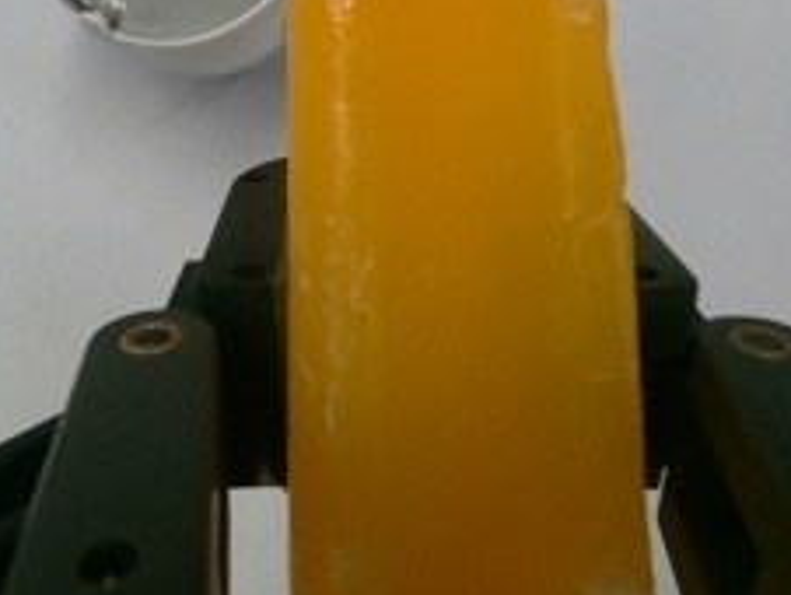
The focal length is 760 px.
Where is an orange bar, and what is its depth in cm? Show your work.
Location: (470, 523)
Endpoints: (291, 243), (627, 239)
Size in the image = √((627 − 291)² + (243 − 239)²) = 336 px
Actual size ≈ 3.3 cm
Depth = focal length × actual size ÷ size in the image = 760 × 3.3 ÷ 336 = 7.5 cm
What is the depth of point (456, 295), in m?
0.073
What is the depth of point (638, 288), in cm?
8.2
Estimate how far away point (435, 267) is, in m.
0.073
